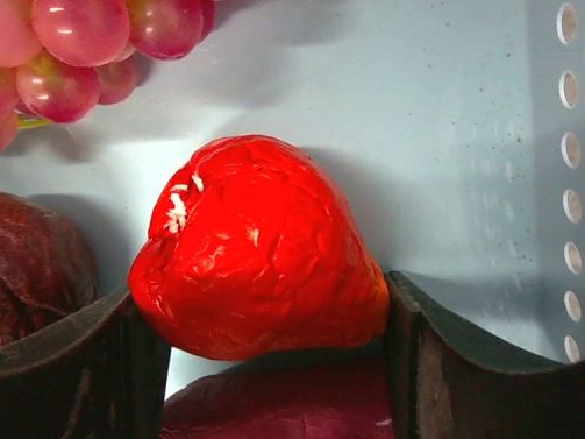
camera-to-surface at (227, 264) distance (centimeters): 9.7
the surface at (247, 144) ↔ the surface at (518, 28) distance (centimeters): 8.1
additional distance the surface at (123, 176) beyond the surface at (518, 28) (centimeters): 2.6
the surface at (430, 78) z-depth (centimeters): 13.0
